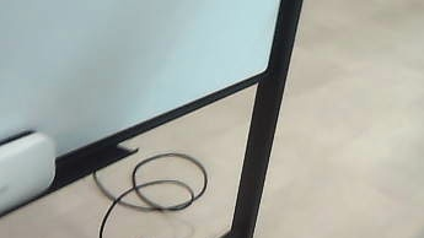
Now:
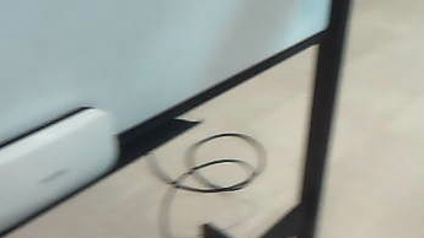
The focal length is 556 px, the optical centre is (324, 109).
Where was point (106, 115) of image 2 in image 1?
[47, 141]
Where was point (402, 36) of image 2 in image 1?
[354, 73]
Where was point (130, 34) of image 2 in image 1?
[81, 69]
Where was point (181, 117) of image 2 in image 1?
[121, 144]
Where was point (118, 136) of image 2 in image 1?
[56, 160]
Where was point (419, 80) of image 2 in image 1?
[366, 117]
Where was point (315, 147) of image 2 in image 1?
[251, 178]
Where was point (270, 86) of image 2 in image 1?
[221, 111]
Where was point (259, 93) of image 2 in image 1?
[210, 118]
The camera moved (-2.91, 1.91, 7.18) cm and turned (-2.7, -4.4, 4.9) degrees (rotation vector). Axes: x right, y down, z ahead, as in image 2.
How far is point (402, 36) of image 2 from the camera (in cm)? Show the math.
Same point in image 1: (354, 73)
Lens distortion: small
Without the rotation = (354, 73) rotated by (2.7, 4.4, -4.9) degrees = (393, 42)
Parallax in x = 393 − 402 = -9 px, too small to triangulate
Depth by eye ≈ 241.1 cm
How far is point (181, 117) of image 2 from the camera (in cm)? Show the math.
Same point in image 1: (121, 144)
Lens distortion: small
Without the rotation = (121, 144) rotated by (2.7, 4.4, -4.9) degrees = (171, 132)
Parallax in y = 132 − 117 = 15 px
Pixels from centre = 132 − 109 = 23 px
Depth = (focal length × move down − pixels from centre × move ahead) ÷ parallax = (556 × 1.91 − 23 × 7.18) ÷ 15 = (1061.96 − 165.14) ÷ 15 = 896.82 ÷ 15 = 59.8 cm
